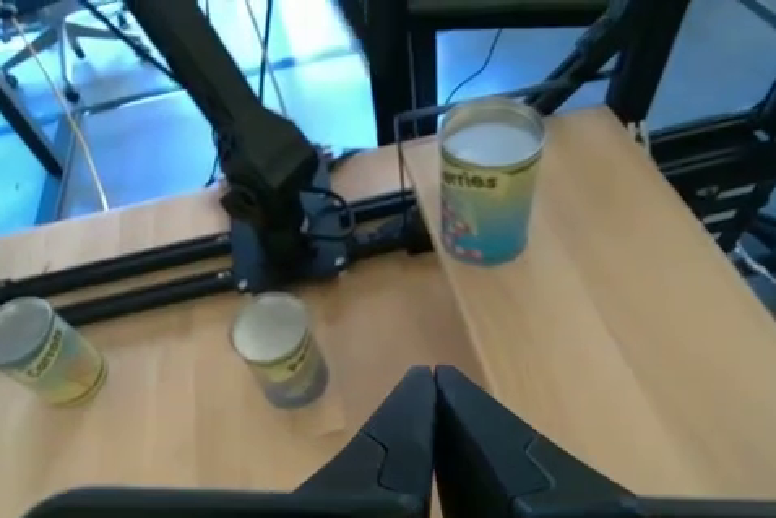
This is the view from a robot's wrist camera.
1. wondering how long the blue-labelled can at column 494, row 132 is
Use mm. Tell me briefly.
115 millimeters.
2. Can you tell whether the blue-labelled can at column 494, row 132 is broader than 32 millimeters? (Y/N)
Y
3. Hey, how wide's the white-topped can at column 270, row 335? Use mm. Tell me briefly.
Probably around 57 millimeters.
